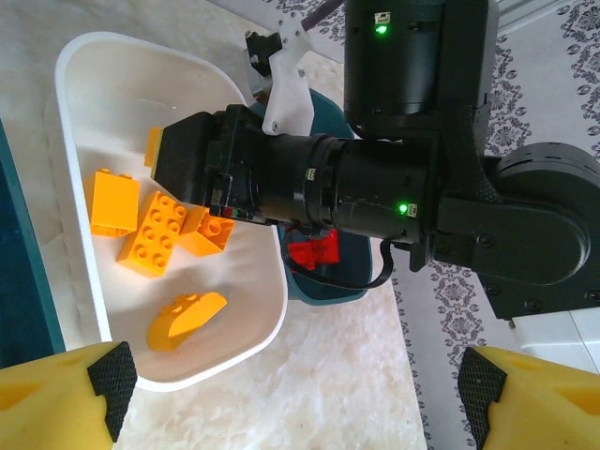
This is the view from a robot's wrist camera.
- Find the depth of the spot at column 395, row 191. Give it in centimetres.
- about 17.6 cm
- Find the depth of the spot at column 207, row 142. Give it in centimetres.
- about 22.9 cm
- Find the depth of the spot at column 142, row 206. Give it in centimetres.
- about 30.1 cm
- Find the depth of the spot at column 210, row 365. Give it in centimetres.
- about 26.3 cm
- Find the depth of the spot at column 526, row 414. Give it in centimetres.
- about 6.8 cm
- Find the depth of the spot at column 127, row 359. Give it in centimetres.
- about 9.1 cm
